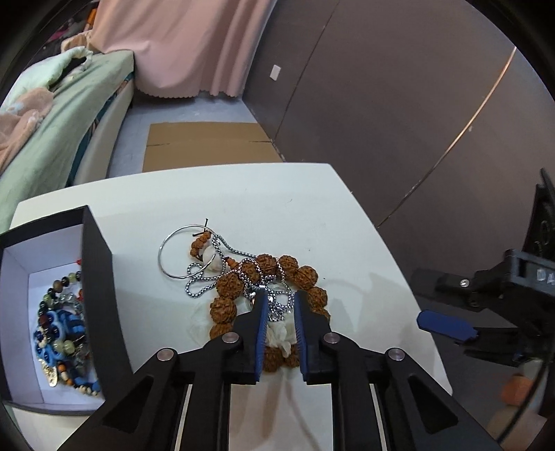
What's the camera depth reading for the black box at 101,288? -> 8.4 centimetres from the camera.
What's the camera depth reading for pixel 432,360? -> 16.1 centimetres from the camera.
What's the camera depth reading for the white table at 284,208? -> 21.4 centimetres from the camera.
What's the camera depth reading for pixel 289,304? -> 15.7 centimetres from the camera.
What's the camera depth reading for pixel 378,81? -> 46.9 centimetres from the camera.
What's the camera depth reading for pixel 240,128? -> 108.9 centimetres from the camera.
